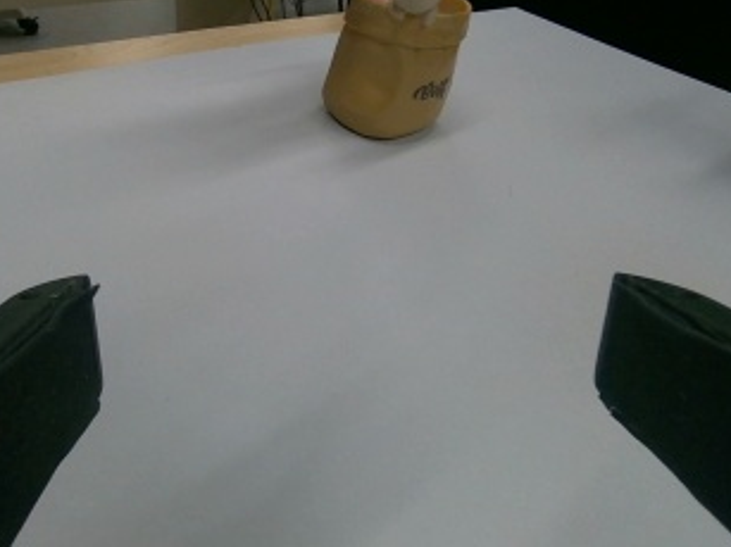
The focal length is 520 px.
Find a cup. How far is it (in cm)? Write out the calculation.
Location: (396, 58)
Edge pixels: (371, 137), (409, 15)
Span in the image = sqrt((409 - 371)^2 + (137 - 15)^2) = 128 px
Physical span ≈ 7.3 cm
Depth = focal length * physical span / span in the image = 520 * 7.3 / 128 = 29.7 cm
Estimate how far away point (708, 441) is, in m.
0.070
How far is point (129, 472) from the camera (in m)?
0.157
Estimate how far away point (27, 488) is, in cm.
6.9
